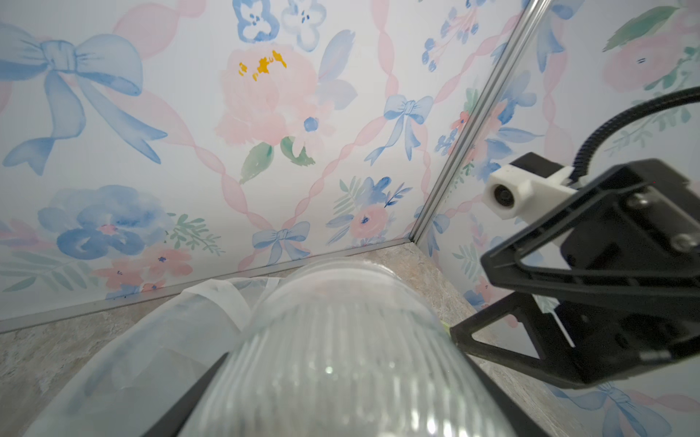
**Question:** Depth reading at the spot at pixel (206, 108)? Give it in centimetres.
**Answer:** Seen from the camera, the spot at pixel (206, 108) lies at a depth of 37.5 cm.

**Question:** What's the camera depth reading for the spot at pixel (178, 251)? Give it in centimetres.
**Answer:** The camera sees the spot at pixel (178, 251) at a depth of 48.4 cm.

**Question:** How far does the spot at pixel (136, 281) sit from the spot at pixel (208, 325)? Give it in centimetres.
**Answer:** Measured point to point, the spot at pixel (208, 325) and the spot at pixel (136, 281) are 39.8 cm apart.

**Question:** Camera distance of the spot at pixel (208, 325)? Give it in centimetres.
**Answer:** The spot at pixel (208, 325) has a depth from the camera of 20.4 cm.

**Question:** Which object, the spot at pixel (275, 24) or the spot at pixel (136, 281), has more distance to the camera?
**Answer:** From the camera's viewpoint, the farther of the spot at pixel (275, 24) and the spot at pixel (136, 281) is the spot at pixel (136, 281).

**Question:** Does the camera see the spot at pixel (57, 117) at a greater distance than the spot at pixel (377, 102)?
**Answer:** no

